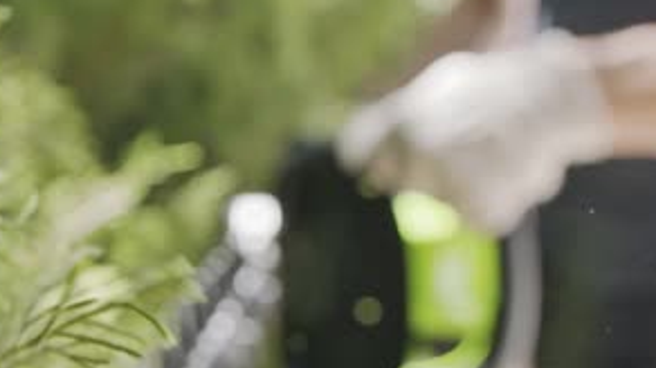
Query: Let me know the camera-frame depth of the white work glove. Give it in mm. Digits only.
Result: 738
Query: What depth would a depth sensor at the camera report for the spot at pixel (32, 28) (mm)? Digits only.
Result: 986
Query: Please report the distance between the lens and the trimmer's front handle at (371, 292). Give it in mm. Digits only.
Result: 824
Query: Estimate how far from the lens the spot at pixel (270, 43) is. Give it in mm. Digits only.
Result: 1123
